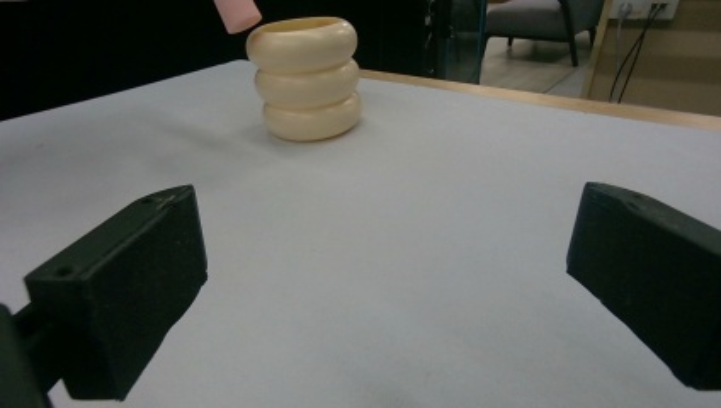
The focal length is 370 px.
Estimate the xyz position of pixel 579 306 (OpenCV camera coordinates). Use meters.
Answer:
(0.104, 0.049, 0.174)

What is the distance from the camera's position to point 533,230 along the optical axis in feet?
0.74

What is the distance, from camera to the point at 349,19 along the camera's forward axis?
4.371 feet

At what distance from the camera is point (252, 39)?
12.93 inches

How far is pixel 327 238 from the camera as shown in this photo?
235mm

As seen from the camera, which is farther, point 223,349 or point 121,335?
point 223,349

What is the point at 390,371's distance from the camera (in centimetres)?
15.6

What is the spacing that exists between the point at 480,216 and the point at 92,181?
0.33m

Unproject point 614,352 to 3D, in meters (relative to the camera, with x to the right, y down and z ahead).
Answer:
(0.106, 0.062, 0.153)

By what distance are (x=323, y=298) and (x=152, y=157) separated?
10.64 inches

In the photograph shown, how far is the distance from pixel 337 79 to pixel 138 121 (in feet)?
0.93

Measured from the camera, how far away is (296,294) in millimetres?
197

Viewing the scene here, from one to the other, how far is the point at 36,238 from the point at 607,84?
1608mm

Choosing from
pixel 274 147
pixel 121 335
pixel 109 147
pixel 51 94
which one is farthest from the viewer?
pixel 51 94

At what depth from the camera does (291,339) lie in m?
0.17

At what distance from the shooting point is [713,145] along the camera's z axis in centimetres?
28.9

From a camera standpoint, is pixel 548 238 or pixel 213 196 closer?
pixel 548 238

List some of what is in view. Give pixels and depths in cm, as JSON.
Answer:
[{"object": "cup", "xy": [306, 79], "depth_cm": 32.7}]
